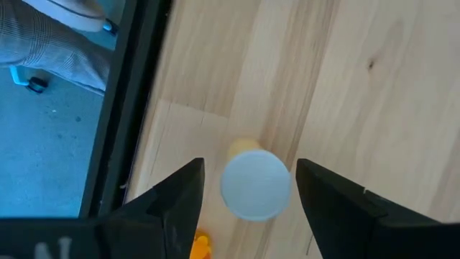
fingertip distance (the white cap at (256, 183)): 19 millimetres
